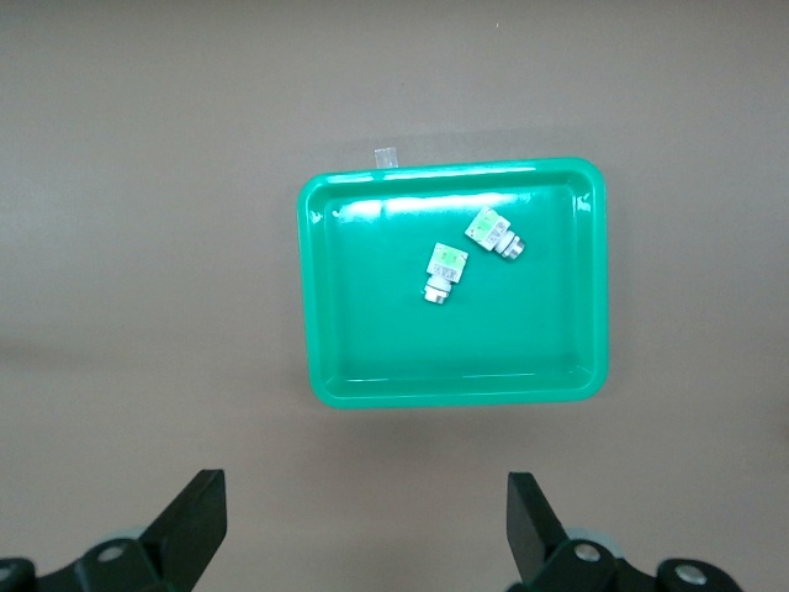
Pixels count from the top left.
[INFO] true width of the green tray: 0.34 m
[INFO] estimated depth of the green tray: 0.56 m
